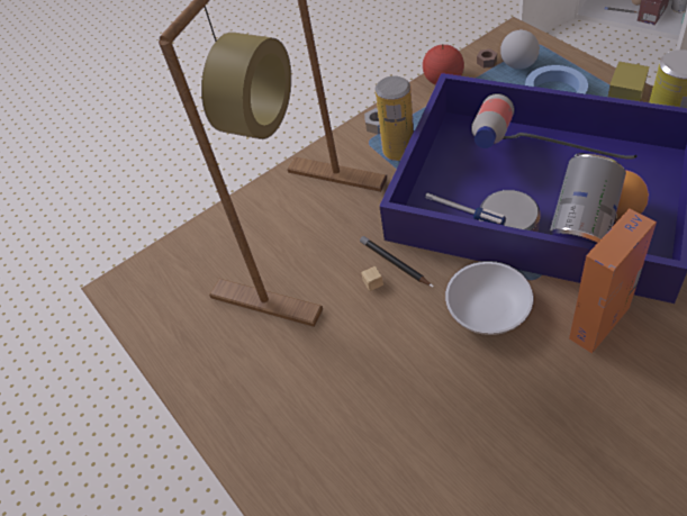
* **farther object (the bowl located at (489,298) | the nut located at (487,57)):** nut
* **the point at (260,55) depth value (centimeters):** 71
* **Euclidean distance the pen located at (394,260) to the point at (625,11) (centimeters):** 184
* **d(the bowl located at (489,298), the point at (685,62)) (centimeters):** 46
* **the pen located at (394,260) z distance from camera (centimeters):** 98
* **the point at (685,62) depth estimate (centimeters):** 99
